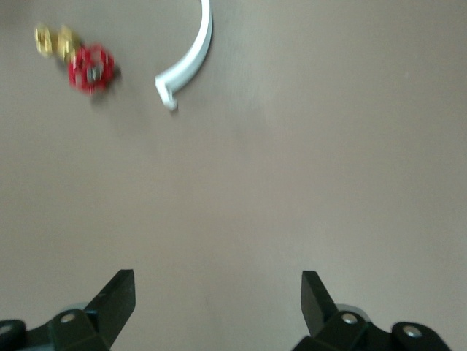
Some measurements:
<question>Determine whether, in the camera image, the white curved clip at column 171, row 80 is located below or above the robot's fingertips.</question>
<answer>above</answer>
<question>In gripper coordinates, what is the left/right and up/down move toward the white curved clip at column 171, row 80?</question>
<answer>left: 5.8 cm; up: 15.2 cm</answer>
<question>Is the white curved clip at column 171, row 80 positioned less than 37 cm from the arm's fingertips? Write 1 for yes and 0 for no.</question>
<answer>1</answer>
